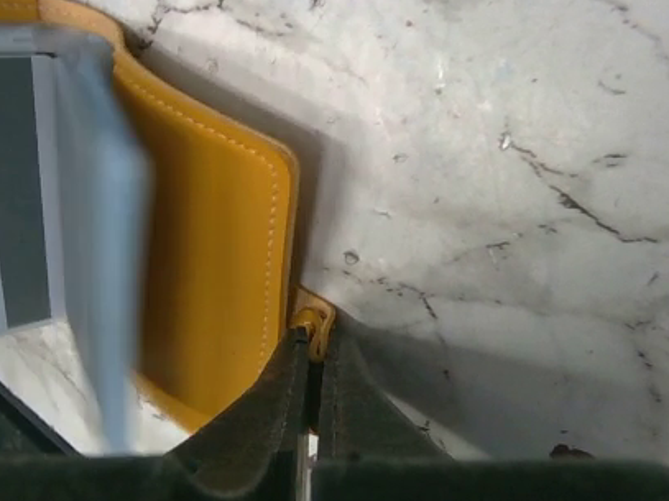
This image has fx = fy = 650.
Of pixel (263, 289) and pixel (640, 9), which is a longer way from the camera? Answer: pixel (263, 289)
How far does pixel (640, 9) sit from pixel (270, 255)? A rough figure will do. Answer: approx. 9 cm
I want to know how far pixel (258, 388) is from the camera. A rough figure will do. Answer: approx. 11 cm
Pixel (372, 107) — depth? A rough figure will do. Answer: approx. 12 cm
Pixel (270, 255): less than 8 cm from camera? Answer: no
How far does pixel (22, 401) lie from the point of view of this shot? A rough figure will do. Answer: approx. 33 cm
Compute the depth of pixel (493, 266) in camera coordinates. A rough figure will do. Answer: approx. 12 cm
